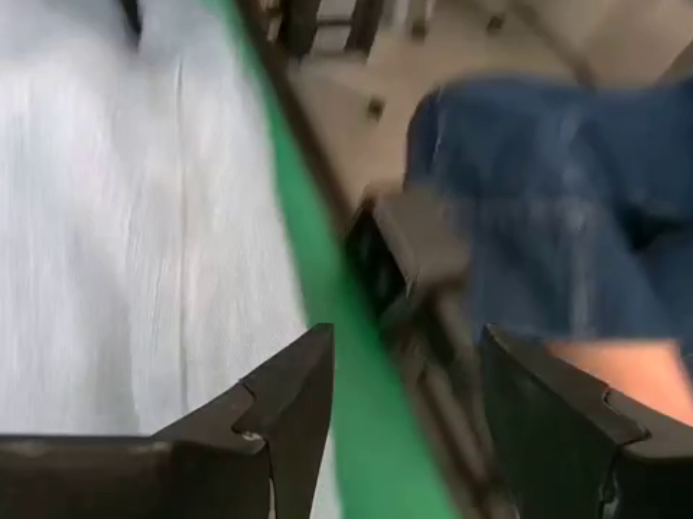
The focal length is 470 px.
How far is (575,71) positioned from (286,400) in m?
2.306

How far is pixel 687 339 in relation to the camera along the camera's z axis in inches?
16.36

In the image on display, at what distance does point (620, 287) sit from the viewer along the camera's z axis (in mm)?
369

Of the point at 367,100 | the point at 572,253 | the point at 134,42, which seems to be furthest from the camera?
the point at 367,100

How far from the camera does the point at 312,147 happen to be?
26.5 cm

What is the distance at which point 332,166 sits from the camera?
0.852ft

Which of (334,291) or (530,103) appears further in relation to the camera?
(530,103)

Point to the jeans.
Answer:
(57, 216)

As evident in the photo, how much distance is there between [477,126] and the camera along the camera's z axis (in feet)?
1.339

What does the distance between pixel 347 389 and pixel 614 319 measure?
0.273 meters

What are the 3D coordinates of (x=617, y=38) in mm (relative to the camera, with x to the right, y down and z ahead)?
(1260, -1032, 2153)

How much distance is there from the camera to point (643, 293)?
1.243ft

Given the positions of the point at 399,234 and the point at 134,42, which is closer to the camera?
the point at 399,234

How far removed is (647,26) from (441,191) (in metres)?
2.501

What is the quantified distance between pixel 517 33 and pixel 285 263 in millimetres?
2223

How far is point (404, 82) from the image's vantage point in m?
1.676

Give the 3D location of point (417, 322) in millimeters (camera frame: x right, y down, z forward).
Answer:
(29, 25, 189)

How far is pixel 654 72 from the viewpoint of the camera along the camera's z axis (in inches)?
79.44
